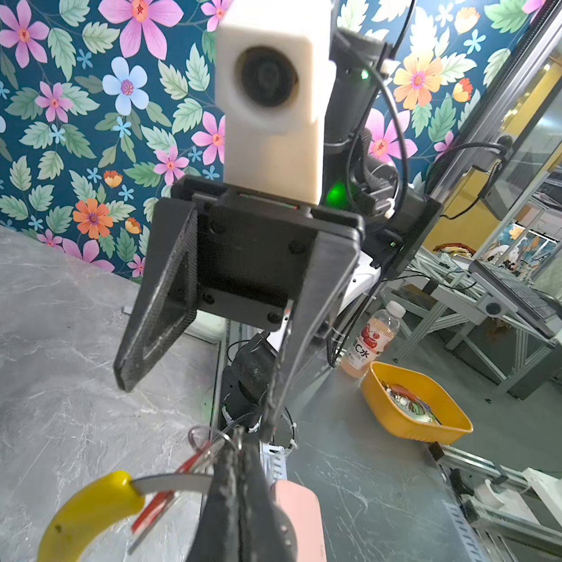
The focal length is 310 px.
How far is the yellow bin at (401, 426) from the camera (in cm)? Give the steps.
Physical size ~ 26.0 cm
Opposite edges: (362, 390), (471, 424)
Apparent size = sqrt((471 - 362)**2 + (424 - 390)**2) = 114 px
Distance from the camera = focal length * physical size / apparent size = 310 * 26.0 / 114 = 70.7 cm
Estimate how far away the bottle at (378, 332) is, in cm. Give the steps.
Physical size ~ 19.8 cm
Opposite edges: (348, 373), (399, 304)
Apparent size = sqrt((399 - 348)**2 + (373 - 304)**2) = 86 px
Distance from the camera = focal length * physical size / apparent size = 310 * 19.8 / 86 = 71.4 cm
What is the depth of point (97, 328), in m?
0.55
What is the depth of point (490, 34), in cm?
55.2
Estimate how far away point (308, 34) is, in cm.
9.2
